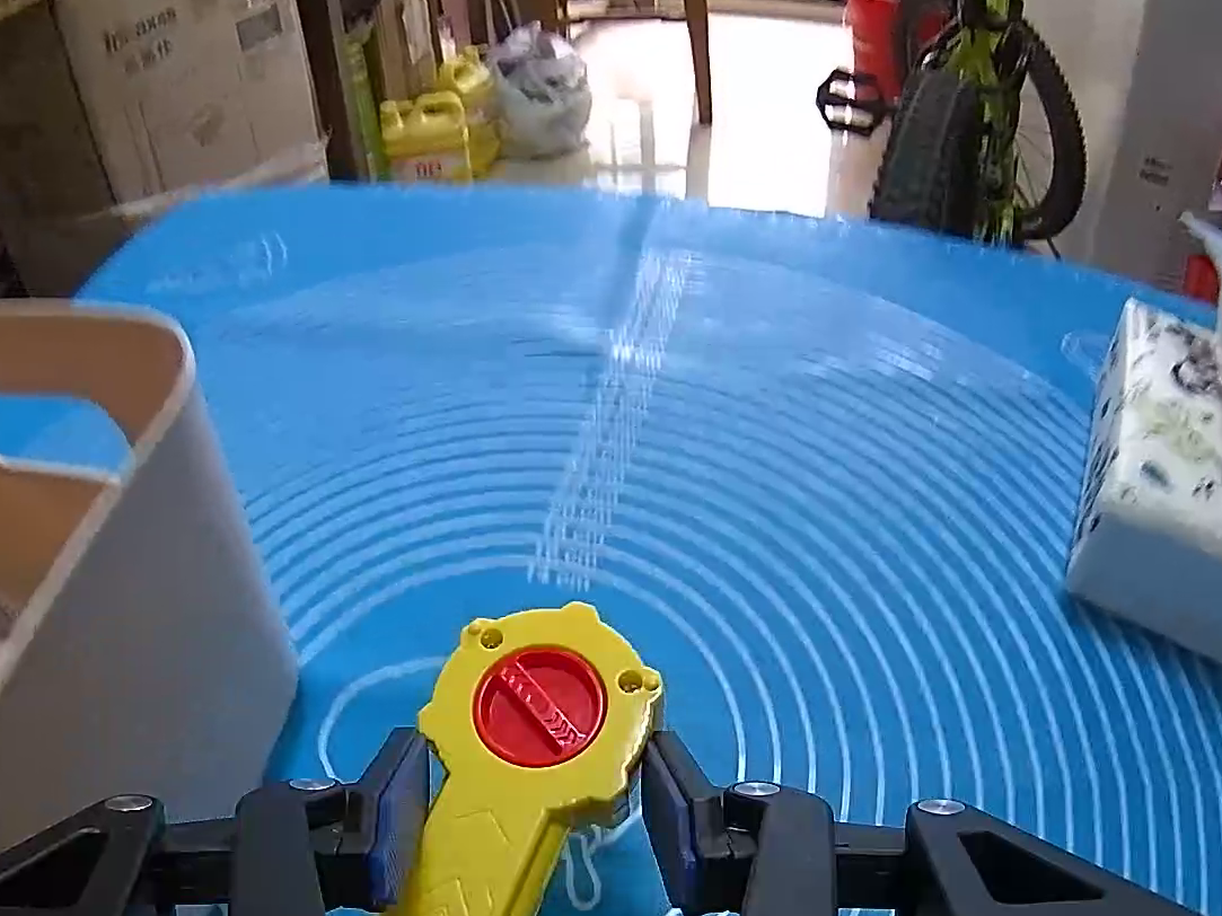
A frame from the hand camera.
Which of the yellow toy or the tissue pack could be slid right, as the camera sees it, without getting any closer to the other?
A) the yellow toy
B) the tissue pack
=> B
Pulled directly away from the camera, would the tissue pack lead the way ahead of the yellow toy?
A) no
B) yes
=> B
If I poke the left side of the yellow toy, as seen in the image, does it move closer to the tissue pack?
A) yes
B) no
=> A
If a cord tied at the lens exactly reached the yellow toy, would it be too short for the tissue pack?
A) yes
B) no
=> A
